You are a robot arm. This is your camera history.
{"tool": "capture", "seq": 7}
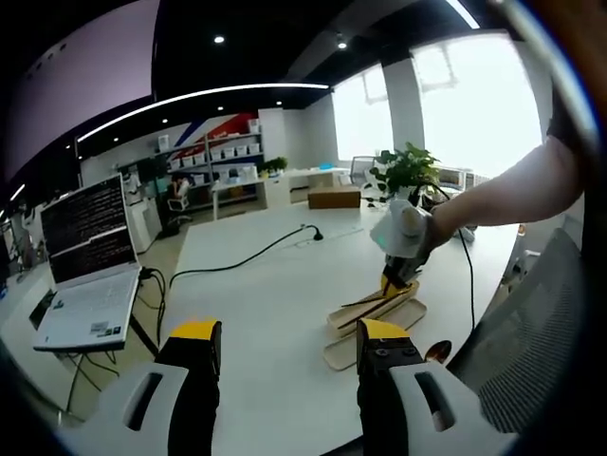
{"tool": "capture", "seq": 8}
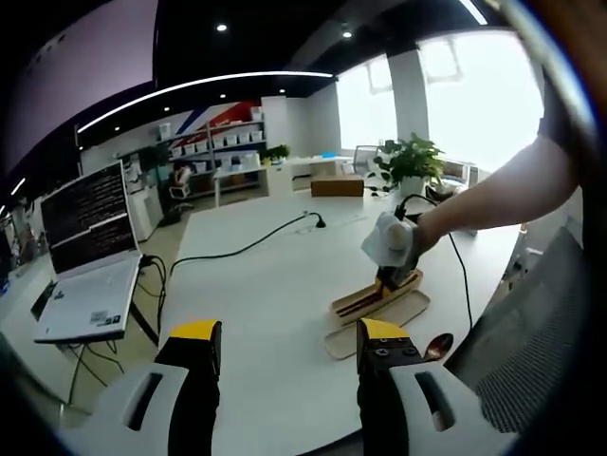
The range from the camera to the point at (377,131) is 3.44 m.
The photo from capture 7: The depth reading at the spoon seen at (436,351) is 0.24 m.
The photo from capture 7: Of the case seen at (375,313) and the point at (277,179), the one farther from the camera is the point at (277,179).
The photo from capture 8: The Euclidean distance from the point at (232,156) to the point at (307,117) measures 2.71 m.
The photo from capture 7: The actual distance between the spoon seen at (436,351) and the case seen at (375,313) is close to 0.15 m.
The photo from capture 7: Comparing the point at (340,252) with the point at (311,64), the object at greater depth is the point at (311,64).
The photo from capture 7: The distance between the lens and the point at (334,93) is 4.27 m.
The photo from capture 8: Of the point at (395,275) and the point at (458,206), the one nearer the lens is the point at (458,206).
